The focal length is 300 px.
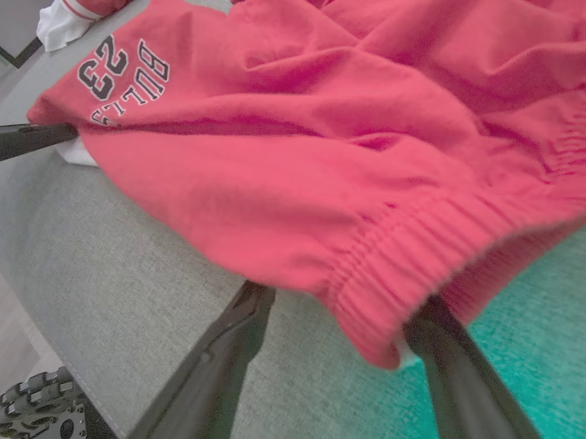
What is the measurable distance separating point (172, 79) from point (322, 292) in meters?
0.163

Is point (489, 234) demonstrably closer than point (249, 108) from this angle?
Yes

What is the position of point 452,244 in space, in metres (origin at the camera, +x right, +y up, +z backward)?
(0.036, -0.006, -0.065)

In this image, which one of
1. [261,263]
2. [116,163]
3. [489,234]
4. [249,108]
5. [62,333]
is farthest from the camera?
[62,333]

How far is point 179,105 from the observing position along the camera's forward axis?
0.161 m

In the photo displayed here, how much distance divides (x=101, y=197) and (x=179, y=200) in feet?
0.407

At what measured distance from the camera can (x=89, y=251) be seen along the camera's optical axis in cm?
19.5

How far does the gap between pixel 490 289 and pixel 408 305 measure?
4.3 centimetres

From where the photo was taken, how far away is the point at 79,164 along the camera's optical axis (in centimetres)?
23.8

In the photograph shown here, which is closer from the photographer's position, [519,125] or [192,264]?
[519,125]

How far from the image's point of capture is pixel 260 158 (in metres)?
0.112

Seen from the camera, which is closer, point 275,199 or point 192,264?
point 275,199

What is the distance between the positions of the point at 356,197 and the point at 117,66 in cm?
18.8

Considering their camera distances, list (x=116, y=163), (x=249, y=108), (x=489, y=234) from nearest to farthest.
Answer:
(x=489, y=234), (x=249, y=108), (x=116, y=163)

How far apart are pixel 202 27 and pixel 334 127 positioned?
99mm

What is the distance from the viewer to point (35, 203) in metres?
0.251

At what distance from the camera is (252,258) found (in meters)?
0.090

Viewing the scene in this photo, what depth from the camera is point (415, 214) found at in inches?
2.79

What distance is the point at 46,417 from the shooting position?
0.404 m

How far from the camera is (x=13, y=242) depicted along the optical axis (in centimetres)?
25.1

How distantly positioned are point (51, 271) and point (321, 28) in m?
0.220

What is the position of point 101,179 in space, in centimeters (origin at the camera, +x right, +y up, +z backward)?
(-12.6, 2.6, -21.6)

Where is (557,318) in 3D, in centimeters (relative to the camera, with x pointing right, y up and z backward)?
(7.9, -2.9, -7.8)
